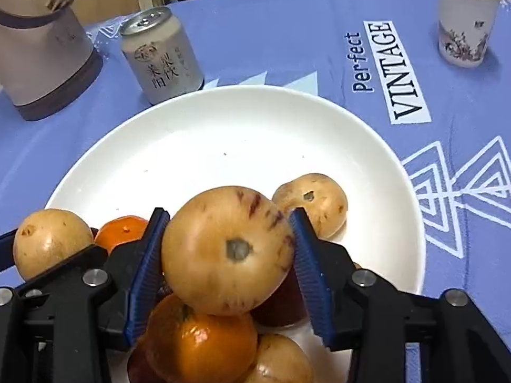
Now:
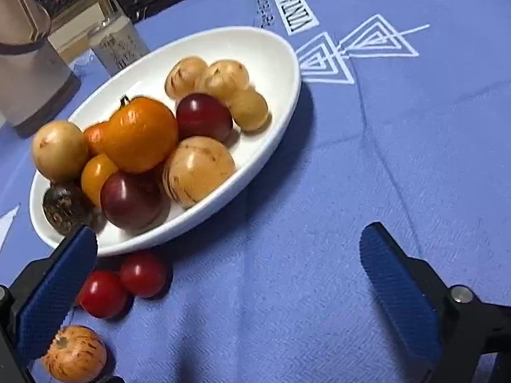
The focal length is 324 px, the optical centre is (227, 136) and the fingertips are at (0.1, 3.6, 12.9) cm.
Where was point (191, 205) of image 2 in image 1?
out of view
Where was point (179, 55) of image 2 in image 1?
[244, 111]
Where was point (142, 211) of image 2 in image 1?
out of view
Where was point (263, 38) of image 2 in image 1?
[374, 146]
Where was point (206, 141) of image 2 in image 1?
[291, 364]
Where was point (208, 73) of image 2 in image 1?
[297, 199]
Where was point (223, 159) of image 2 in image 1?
out of view
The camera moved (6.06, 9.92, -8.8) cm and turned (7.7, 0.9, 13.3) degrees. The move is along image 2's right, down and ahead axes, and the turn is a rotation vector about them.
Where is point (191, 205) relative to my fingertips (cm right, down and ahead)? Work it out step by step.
Match in image 1: out of view, so can't triangulate
Depth by eye ≈ 17.6 cm
Right of the camera = (x − centre x) × depth ÷ focal length = (191 − 227) × 17.6 ÷ 324 = -2.0 cm
Down from the camera = (y − centre y) × depth ÷ focal length = (205 − 136) × 17.6 ÷ 324 = 3.7 cm
Offset = (right, down, depth) − fingertips = (-2.0, 3.7, 17.6) − (0.1, 3.6, 12.9) = (-2.1, 0.1, 4.7) cm
Between the fingers? no
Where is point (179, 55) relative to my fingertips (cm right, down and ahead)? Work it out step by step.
Match in image 1: (244, 111)
Lens distortion: small
Without the rotation = (244, 111) rotated by (-7.7, -0.9, -13.3) degrees = (238, 152)
Shift in y = 152 − 55 = 97 px
Pixels from centre = 152 − 136 = 16 px
Depth = (focal length × move down − pixels from centre × move ahead) ÷ shift = (324 × 9.92 − 16 × (-8.8)) ÷ 97 = (3214.08 − (-140.8)) ÷ 97 = 3354.88 ÷ 97 = 34.6 cm
Right of the camera ≈ -5.3 cm
Down from the camera ≈ -8.9 cm
Offset = (right, down, depth) − fingertips = (-5.3, -8.9, 34.6) − (0.1, 3.6, 12.9) = (-5.4, -12.5, 21.7) cm
Between the fingers? no
